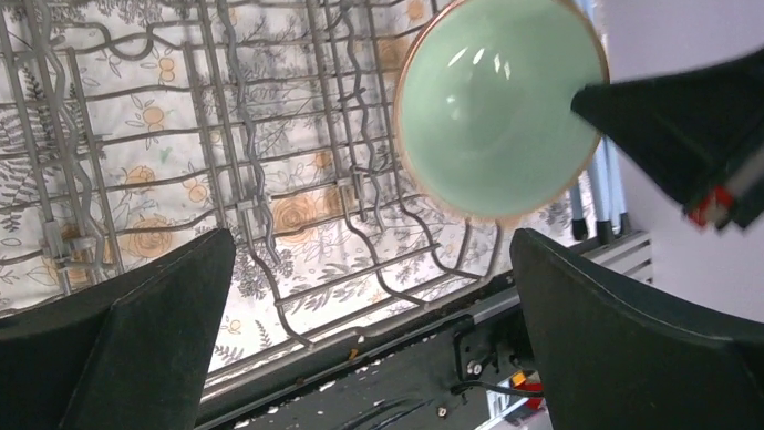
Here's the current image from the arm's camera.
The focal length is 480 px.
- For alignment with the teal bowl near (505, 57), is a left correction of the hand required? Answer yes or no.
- no
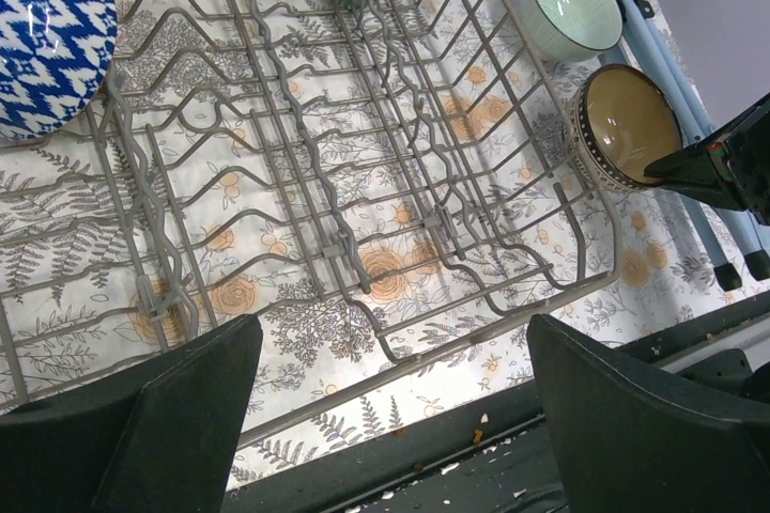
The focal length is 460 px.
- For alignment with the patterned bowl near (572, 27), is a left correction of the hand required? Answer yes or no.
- no
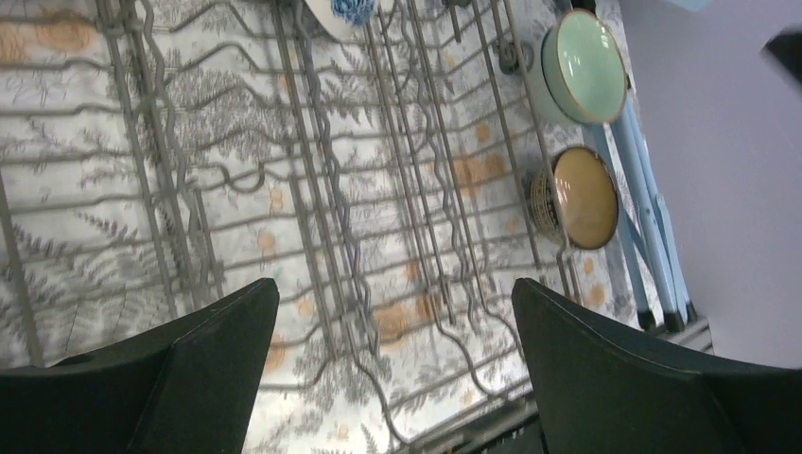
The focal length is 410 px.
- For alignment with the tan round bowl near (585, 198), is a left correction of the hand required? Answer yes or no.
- no
